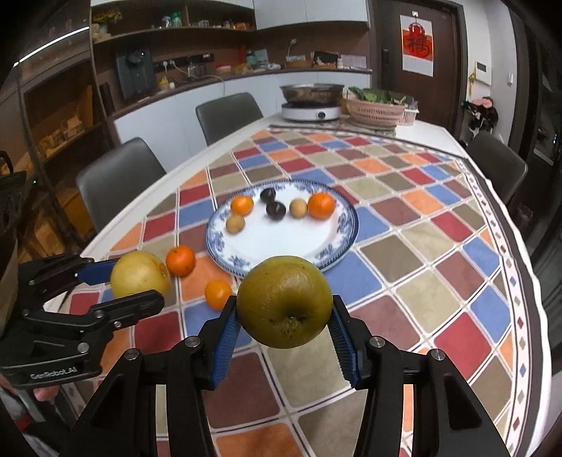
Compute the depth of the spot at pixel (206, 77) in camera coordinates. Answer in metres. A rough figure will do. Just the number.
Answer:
1.15
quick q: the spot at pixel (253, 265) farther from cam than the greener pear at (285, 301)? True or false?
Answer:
True.
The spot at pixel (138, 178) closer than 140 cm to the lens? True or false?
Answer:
True.
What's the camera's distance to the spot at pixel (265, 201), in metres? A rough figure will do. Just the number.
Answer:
0.35
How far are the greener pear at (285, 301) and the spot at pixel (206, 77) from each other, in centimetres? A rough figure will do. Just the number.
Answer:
169
